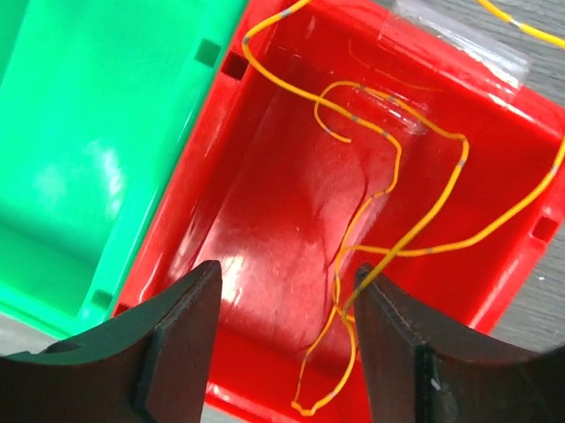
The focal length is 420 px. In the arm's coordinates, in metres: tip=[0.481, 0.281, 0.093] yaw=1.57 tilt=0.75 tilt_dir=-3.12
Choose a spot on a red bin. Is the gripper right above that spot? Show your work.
Red bin: pixel (271, 185)
Spot straight below the gripper: (289, 239)
Error right in the image ~ -0.009 m
Error up in the image ~ 0.028 m
Image right, in the arm's axes = (cos(yaw), sin(yaw)) = (cos(1.57), sin(1.57)) = (0.001, 1.000)
Image up, in the arm's axes = (-sin(yaw), cos(yaw)) = (-1.000, 0.001)
Move = error right * image right + error up * image up = -0.009 * (0.001, 1.000) + 0.028 * (-1.000, 0.001) = (-0.028, -0.009) m
Target = tip + move = (0.481, 0.281) + (-0.028, -0.009) = (0.453, 0.272) m
Distance to move = sqrt((-0.028)**2 + (-0.009)**2) = 0.029 m
Lined up (within 0.02 m)? 0.029 >= 0.02, so no
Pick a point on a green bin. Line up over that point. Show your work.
Green bin: pixel (52, 74)
Spot straight below the gripper: (289, 239)
Error right in the image ~ -0.115 m
Error up in the image ~ 0.082 m
Image right, in the arm's axes = (cos(yaw), sin(yaw)) = (cos(1.57), sin(1.57)) = (0.001, 1.000)
Image up, in the arm's axes = (-sin(yaw), cos(yaw)) = (-1.000, 0.001)
Move = error right * image right + error up * image up = -0.115 * (0.001, 1.000) + 0.082 * (-1.000, 0.001) = (-0.082, -0.115) m
Target = tip + move = (0.481, 0.281) + (-0.082, -0.115) = (0.399, 0.166) m
Distance to move = sqrt((-0.082)**2 + (-0.115)**2) = 0.141 m
Lined up before moving (within 0.02 m)? 0.141 >= 0.02, so no
